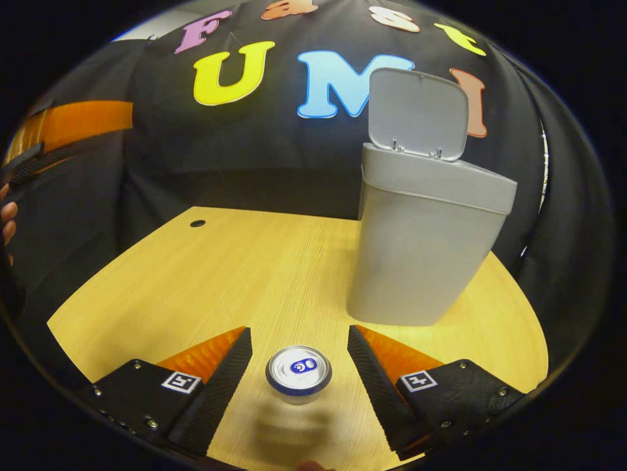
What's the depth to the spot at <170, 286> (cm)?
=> 33.4 cm
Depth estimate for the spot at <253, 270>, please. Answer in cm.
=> 40.8 cm
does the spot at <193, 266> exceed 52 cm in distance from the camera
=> no
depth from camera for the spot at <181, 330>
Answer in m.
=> 0.246 m
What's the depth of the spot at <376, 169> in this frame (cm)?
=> 19.0 cm
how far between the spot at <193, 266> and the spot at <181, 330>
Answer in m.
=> 0.189 m
